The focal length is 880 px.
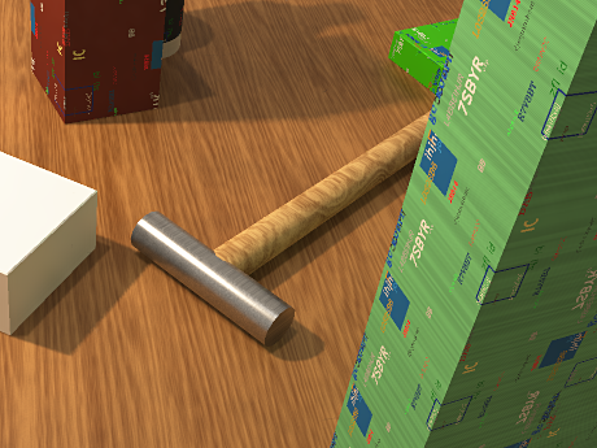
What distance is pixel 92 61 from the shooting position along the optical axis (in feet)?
2.04

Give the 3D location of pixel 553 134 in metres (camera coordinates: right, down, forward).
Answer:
(0.073, -0.025, 0.246)

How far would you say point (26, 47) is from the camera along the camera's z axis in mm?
716

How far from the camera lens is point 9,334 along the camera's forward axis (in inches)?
19.39

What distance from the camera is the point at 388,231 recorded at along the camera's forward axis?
2.009 feet

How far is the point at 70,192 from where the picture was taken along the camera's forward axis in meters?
0.52

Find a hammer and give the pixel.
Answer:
(269, 238)

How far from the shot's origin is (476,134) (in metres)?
0.28

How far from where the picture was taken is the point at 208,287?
518mm

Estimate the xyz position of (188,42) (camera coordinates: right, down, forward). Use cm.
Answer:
(-9.6, -15.9, 76.5)

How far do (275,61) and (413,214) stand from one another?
1.539 ft

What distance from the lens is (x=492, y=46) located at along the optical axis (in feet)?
0.86

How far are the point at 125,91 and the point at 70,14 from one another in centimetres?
8.0
